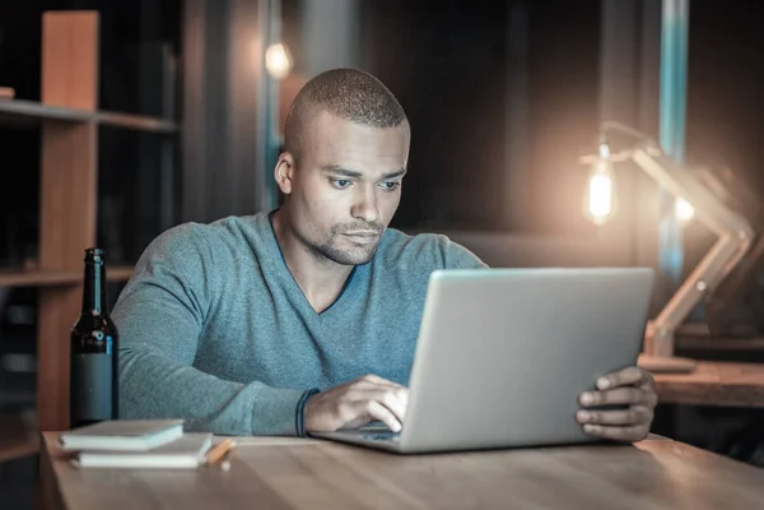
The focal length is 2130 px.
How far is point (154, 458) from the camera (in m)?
2.578
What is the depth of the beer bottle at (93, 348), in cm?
280.2
